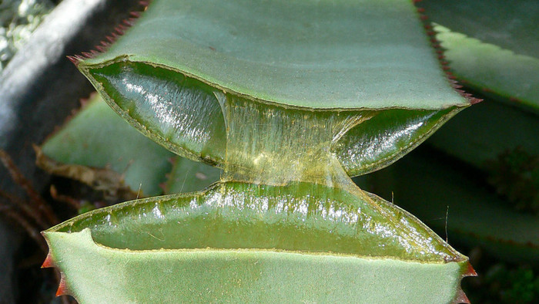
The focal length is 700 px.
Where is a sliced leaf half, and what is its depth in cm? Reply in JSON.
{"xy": [253, 251], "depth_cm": 16.1}
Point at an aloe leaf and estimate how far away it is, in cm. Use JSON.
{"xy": [263, 214], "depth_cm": 17.1}
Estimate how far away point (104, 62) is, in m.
0.158
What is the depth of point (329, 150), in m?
0.170
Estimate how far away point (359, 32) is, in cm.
20.8
